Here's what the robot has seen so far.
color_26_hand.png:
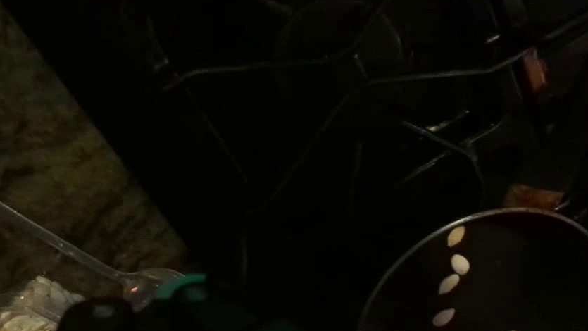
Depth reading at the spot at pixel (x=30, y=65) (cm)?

35.7 cm

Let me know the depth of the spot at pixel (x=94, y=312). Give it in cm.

10.3 cm

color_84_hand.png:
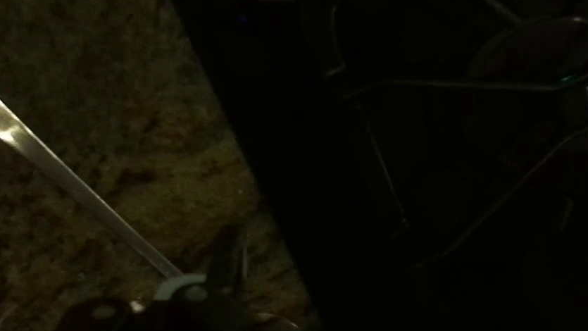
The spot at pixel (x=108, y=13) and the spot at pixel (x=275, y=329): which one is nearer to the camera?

the spot at pixel (x=275, y=329)

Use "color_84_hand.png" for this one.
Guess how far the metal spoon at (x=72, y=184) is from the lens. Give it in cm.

32.4 cm

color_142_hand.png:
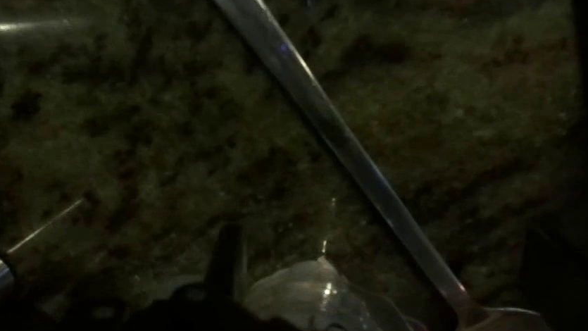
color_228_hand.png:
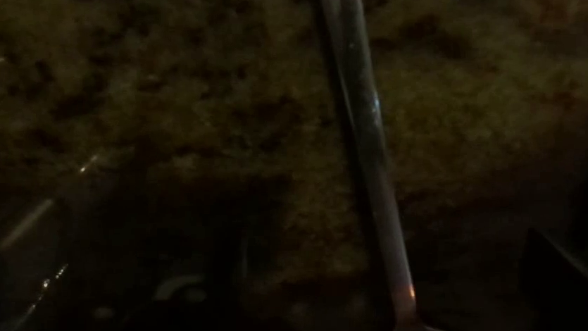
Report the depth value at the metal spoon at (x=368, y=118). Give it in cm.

18.5 cm

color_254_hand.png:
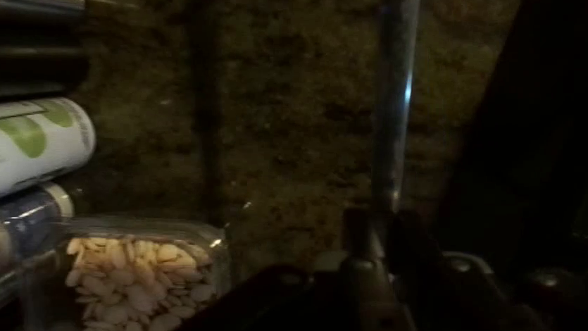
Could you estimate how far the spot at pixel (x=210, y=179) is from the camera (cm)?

35.4 cm

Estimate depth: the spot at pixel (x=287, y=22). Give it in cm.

32.5 cm

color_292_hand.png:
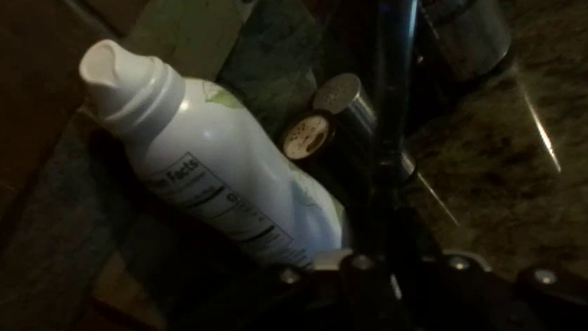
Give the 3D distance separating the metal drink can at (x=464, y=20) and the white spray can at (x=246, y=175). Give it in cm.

19.1 cm

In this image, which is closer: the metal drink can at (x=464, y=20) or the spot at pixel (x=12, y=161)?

the spot at pixel (x=12, y=161)

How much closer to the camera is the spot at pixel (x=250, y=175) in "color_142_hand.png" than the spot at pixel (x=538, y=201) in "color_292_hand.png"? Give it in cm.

6.7 cm

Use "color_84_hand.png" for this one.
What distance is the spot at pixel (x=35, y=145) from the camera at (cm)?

31.8 cm

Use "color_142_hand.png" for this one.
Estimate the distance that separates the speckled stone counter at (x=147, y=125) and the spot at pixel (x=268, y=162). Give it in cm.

5.3 cm

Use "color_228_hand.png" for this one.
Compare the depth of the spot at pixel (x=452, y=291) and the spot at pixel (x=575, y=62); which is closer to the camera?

the spot at pixel (x=575, y=62)

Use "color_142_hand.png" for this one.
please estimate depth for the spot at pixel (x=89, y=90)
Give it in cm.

21.4 cm

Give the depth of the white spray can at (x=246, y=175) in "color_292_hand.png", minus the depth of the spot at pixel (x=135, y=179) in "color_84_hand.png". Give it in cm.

-11.9 cm

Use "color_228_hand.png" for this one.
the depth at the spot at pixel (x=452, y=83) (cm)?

18.4 cm

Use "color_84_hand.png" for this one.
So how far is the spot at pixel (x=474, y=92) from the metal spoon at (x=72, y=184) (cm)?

24.6 cm

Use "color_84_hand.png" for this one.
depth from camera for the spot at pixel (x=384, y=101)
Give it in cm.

29.7 cm

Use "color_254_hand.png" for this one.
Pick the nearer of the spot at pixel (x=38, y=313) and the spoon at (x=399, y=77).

the spoon at (x=399, y=77)

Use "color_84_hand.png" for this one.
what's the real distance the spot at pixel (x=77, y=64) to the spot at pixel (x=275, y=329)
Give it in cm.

26.2 cm

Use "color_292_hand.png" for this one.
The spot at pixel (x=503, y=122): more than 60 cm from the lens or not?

no

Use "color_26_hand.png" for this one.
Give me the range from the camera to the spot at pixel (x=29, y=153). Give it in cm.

37.8 cm

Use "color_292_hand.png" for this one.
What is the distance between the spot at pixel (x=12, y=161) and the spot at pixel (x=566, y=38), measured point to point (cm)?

32.4 cm

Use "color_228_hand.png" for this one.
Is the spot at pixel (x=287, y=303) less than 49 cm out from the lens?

yes

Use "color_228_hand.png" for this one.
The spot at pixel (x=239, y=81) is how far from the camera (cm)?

18.5 cm

